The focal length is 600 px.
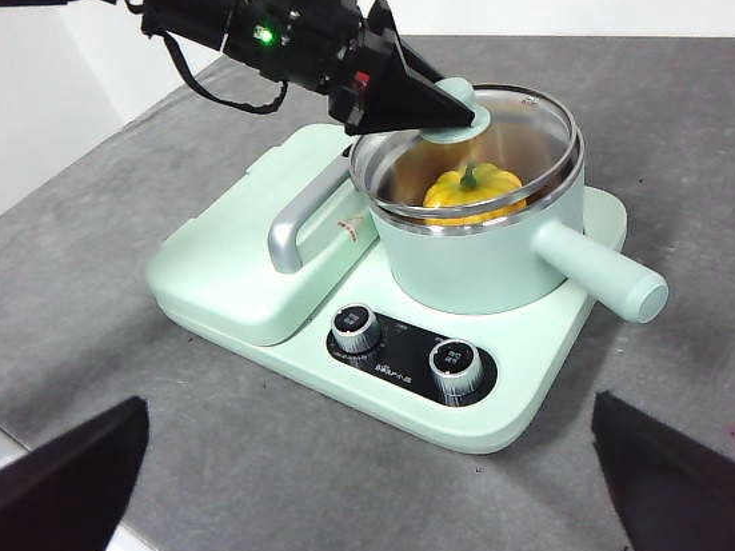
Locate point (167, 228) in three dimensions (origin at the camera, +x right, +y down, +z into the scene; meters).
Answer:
(-0.241, -0.056, 0.728)

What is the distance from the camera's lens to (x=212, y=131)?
0.887m

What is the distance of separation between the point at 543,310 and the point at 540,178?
99 millimetres

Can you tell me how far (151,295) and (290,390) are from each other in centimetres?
23.0

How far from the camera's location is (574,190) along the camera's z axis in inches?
15.50

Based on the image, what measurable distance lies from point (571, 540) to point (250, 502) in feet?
0.724

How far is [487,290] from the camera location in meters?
0.413

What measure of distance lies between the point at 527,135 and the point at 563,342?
0.516ft

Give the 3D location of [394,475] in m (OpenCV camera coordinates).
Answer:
(0.019, 0.140, 0.424)

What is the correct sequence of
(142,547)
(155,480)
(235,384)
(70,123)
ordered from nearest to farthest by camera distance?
(142,547)
(155,480)
(235,384)
(70,123)

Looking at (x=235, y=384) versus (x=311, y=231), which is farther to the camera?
(x=235, y=384)

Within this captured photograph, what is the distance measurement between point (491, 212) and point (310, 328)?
0.174 meters

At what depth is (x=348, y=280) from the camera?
496 millimetres

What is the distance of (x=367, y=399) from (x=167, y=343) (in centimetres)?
26.1

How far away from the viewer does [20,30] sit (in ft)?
4.422

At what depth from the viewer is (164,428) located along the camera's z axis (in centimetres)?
50.9

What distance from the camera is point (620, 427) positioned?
0.109 metres

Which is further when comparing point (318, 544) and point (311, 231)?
point (311, 231)

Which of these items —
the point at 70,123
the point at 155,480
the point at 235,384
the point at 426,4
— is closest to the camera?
the point at 155,480

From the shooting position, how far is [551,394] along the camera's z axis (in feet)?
1.429

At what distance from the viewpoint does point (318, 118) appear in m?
0.830

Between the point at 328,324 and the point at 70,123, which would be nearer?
the point at 328,324

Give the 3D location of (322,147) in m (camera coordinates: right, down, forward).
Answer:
(-0.045, -0.127, 0.596)
